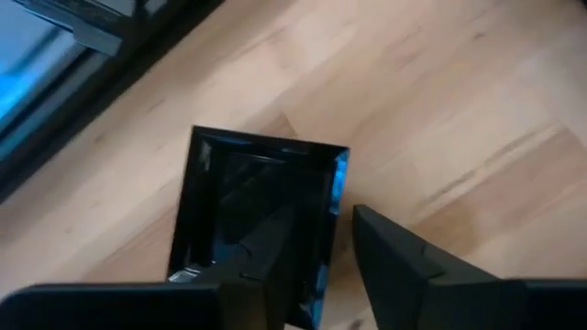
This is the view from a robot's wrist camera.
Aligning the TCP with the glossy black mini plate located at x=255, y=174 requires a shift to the left.
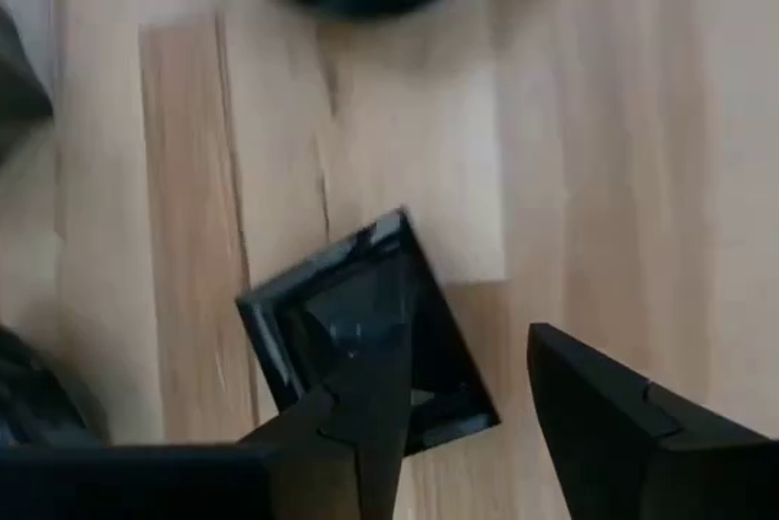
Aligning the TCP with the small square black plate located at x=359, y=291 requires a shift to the left.
